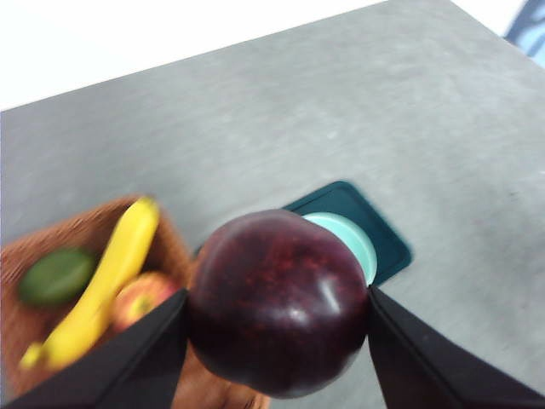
From the camera, how far is the green bowl at (x=351, y=238)? Reply in plain English.
Somewhere near 49.5 cm.

Guess how far the green fruit at (x=55, y=274) is from the lens. Reply in plain English.
Estimated at 40.6 cm.

Checking: how far is the dark tray at (x=383, y=243) from my camera right now? Reply in plain English.
Depth: 54.9 cm.

what's the real distance the wicker basket at (x=64, y=234) to the dark tray at (x=383, y=243)
Reply in plain English.
40.5 cm or so.

Is the gap between the camera and the wicker basket at (x=64, y=234) smaller than 31 cm? Return a boolean.
false

Answer this for the image: pixel (x=507, y=169) closer to the camera than pixel (x=390, y=328)? Return a boolean.
false

closer one? the plum at (x=280, y=300) / pixel (x=499, y=307)
Reply in plain English.
The plum at (x=280, y=300) is closer.

